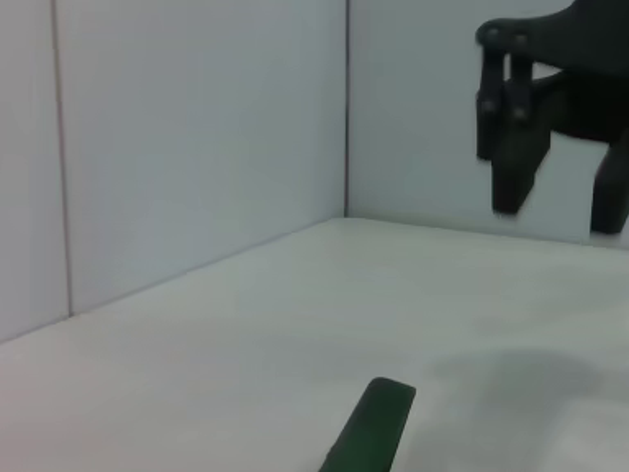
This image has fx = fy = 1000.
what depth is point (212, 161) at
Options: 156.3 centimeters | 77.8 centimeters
77.8 centimeters
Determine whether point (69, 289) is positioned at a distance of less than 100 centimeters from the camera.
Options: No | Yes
Yes
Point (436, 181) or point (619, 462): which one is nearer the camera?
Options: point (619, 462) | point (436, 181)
point (619, 462)
